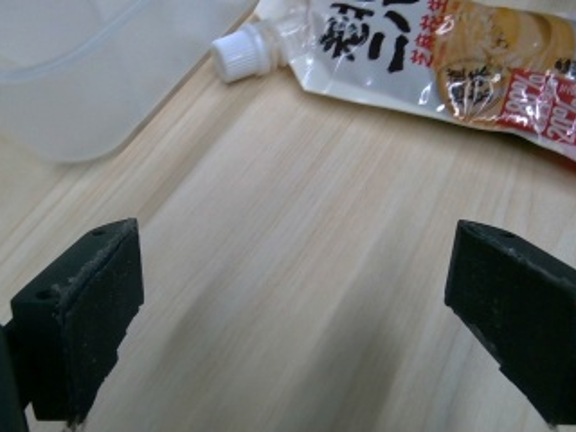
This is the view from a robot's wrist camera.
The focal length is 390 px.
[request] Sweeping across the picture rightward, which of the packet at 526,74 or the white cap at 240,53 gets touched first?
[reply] the white cap
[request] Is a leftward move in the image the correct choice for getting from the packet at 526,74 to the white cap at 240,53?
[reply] yes
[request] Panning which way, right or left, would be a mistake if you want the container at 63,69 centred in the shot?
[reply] right
